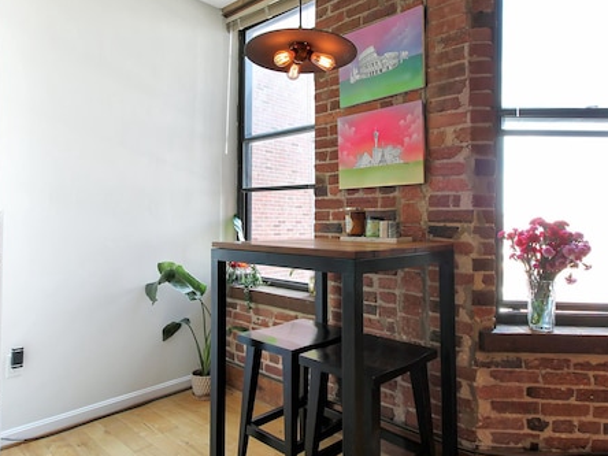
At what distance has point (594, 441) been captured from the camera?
1953 mm

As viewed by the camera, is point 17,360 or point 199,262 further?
point 199,262

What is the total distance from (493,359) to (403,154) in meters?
1.06

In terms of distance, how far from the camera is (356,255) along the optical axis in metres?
1.39

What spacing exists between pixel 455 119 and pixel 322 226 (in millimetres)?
974

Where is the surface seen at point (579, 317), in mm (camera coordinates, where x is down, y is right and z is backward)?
(416, 1294, -2071)

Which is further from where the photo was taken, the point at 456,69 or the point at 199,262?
the point at 199,262

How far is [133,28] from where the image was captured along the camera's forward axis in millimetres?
2630

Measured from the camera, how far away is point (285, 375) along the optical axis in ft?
5.56

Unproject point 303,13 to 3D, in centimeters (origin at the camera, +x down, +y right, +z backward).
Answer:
(-147, -1, -278)

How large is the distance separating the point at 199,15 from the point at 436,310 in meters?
2.64

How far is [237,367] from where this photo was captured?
2.98 metres

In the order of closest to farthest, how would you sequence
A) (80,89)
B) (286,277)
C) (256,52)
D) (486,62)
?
(256,52) → (486,62) → (80,89) → (286,277)

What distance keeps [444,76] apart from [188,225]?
76.7 inches

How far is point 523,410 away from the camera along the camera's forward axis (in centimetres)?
196

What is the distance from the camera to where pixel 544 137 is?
6.94 ft

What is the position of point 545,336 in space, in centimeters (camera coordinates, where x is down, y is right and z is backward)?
(47, 106, -193)

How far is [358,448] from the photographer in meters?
1.43

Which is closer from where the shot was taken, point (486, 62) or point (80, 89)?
point (486, 62)

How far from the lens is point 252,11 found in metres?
3.01

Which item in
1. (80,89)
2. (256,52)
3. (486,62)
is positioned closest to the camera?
(256,52)

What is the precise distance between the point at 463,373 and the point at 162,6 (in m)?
2.92

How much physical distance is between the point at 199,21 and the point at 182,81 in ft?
1.68
